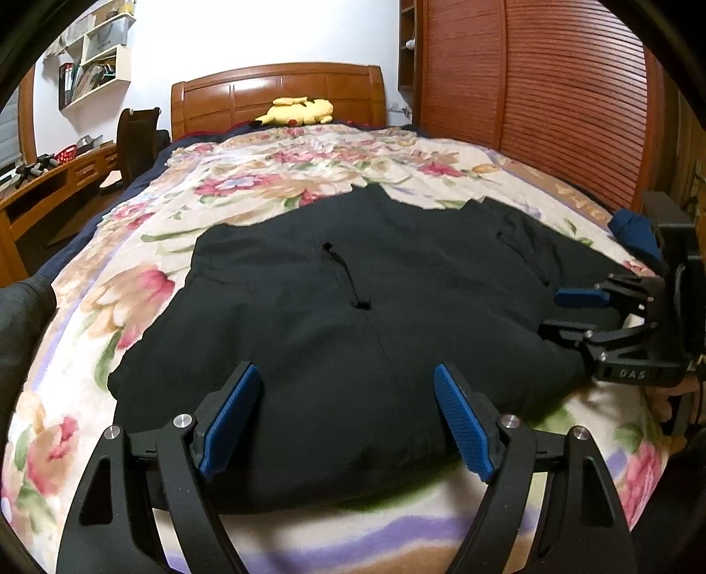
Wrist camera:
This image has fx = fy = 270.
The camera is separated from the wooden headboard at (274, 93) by 126.4 cm.
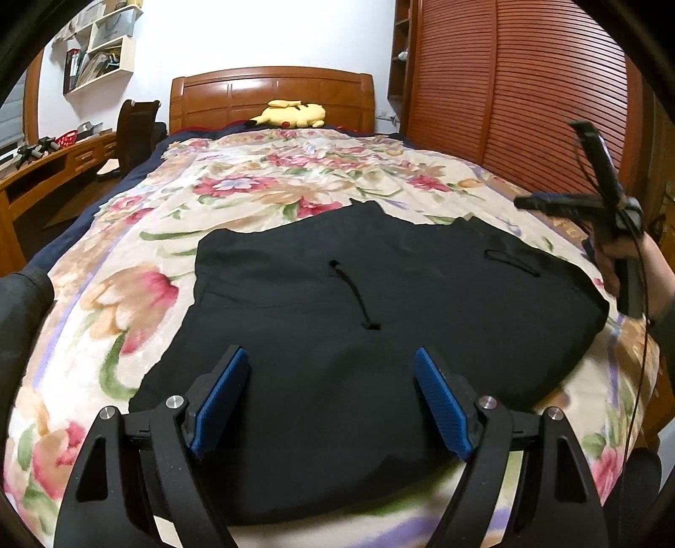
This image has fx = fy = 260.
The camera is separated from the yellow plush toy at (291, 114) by 126.3 cm.
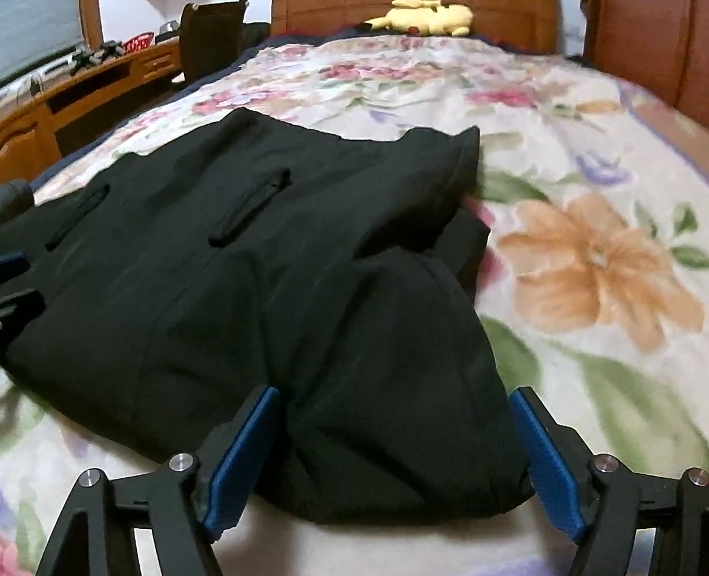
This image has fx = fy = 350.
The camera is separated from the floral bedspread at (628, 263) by 18.3 cm.
